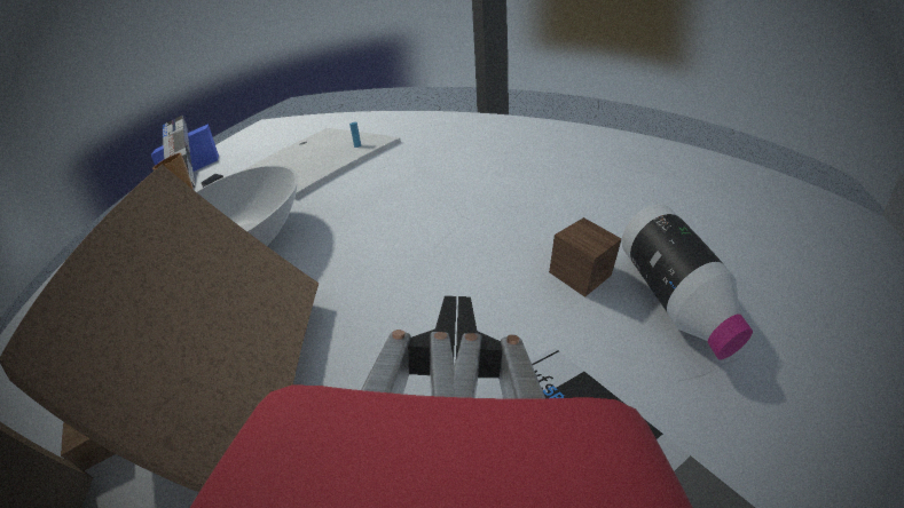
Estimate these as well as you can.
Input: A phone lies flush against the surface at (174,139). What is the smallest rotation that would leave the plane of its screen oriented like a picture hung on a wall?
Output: 58 deg
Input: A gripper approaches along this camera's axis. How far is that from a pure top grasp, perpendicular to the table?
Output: 52 deg
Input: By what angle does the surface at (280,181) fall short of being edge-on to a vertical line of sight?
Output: 31 deg
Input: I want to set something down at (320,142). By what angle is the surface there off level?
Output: 0 deg
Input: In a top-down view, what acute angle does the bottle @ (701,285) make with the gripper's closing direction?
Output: 80 deg
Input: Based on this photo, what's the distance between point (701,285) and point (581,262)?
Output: 0.087m
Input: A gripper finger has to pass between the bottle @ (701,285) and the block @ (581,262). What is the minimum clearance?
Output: 0.012m
